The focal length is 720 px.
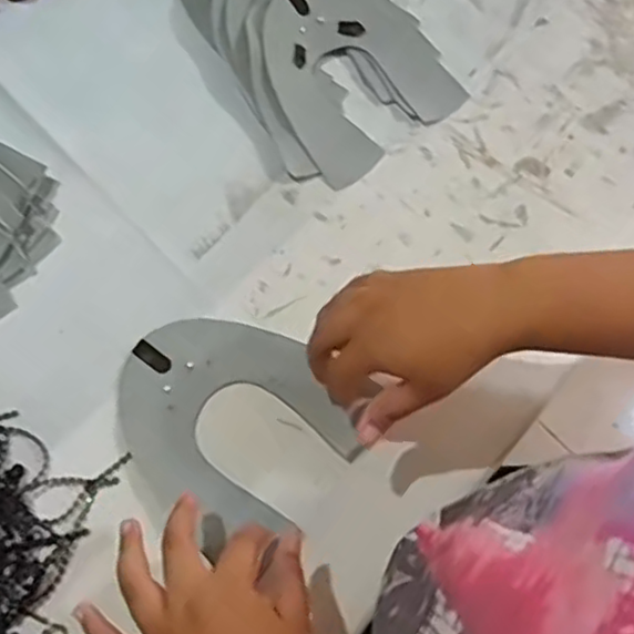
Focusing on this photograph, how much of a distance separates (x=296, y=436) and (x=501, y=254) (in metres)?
0.202

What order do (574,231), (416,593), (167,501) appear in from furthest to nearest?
1. (574,231)
2. (167,501)
3. (416,593)

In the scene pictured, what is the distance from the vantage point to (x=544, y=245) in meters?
0.544

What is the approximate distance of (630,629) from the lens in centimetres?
19.7

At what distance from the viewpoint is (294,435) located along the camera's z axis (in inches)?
19.61

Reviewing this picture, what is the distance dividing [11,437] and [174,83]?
30.3cm

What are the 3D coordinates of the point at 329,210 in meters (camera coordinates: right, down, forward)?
(0.010, -0.084, 0.555)

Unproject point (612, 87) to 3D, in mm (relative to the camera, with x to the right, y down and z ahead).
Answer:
(249, -194, 597)

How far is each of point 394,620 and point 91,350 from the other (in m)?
0.284

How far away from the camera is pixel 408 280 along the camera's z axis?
1.378 ft

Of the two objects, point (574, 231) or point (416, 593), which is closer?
point (416, 593)

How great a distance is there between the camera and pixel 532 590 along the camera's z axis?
0.252 metres

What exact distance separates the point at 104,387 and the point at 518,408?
0.932ft

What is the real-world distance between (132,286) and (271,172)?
0.138m

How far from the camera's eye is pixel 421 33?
1.981 feet

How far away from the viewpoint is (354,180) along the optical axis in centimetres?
56.2

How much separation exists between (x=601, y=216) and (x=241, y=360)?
0.981 ft

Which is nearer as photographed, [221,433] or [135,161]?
[221,433]

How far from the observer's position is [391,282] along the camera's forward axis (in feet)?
1.394

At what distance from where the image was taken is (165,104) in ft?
1.903

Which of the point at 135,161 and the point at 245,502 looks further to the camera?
the point at 135,161

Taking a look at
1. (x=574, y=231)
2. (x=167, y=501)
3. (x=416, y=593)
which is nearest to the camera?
(x=416, y=593)

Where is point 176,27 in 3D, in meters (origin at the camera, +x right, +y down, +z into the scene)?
(-0.121, -0.250, 0.601)
